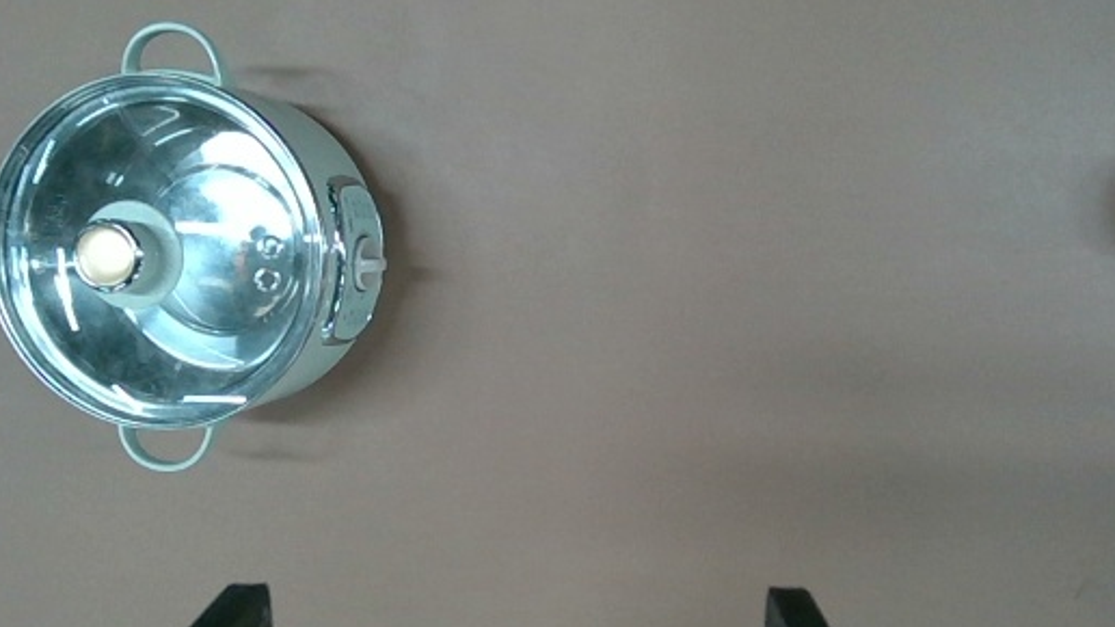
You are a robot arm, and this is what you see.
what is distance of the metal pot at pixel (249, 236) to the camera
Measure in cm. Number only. 64.3
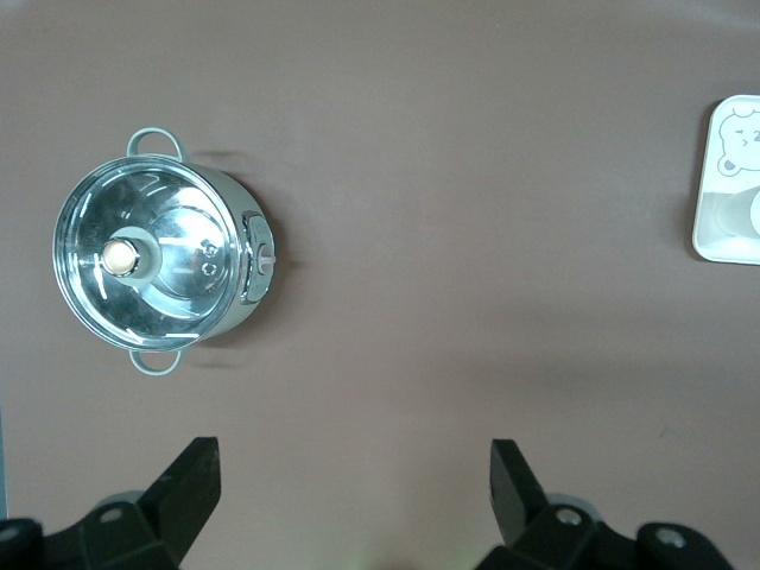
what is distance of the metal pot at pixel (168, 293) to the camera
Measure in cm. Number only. 65.2
